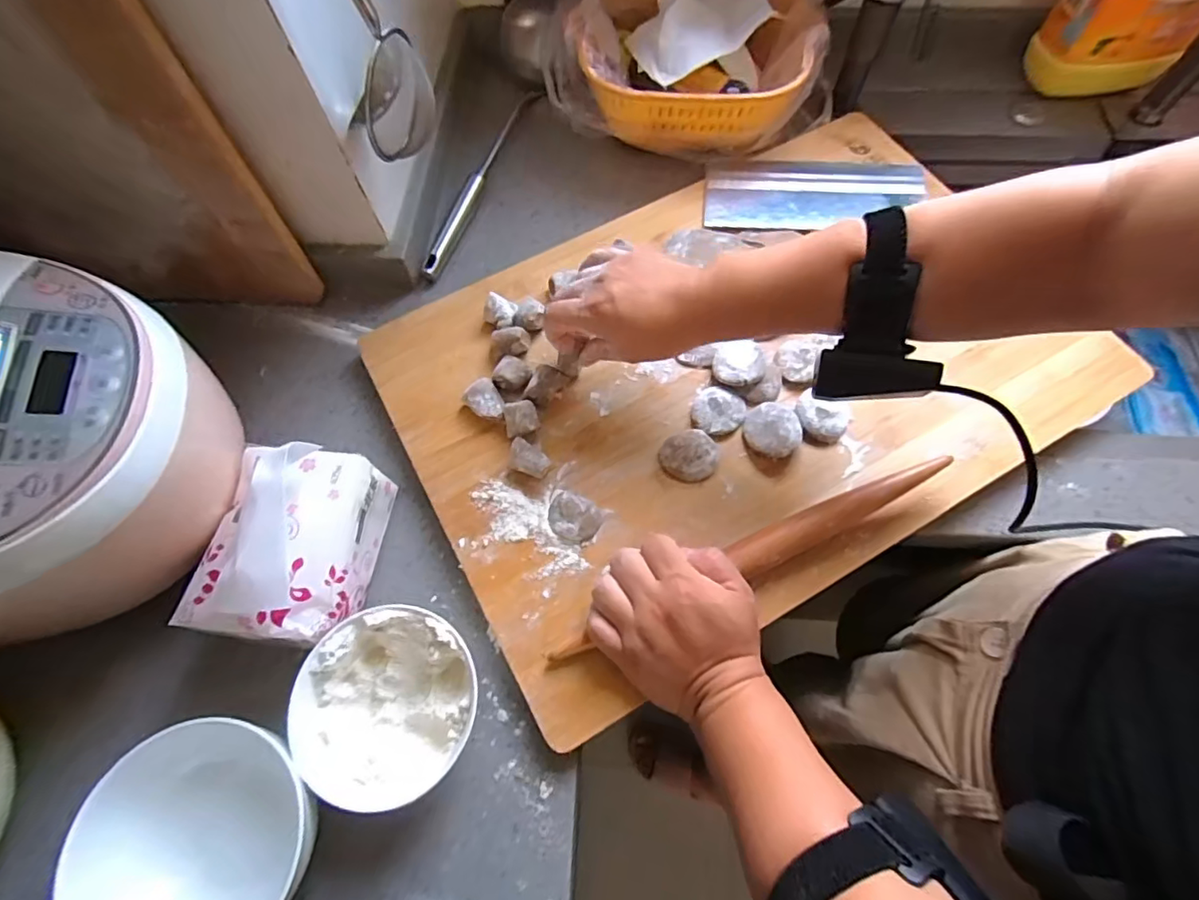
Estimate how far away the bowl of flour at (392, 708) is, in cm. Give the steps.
Edge pixels: (381, 605), (381, 813)
Actual size ≈ 13.7 cm
Size in the image = 813 − 605 = 208 px
Focal length ≈ 560 px
Distance = focal length × actual size / size in the image = 560 × 13.7 / 208 = 36.9 cm
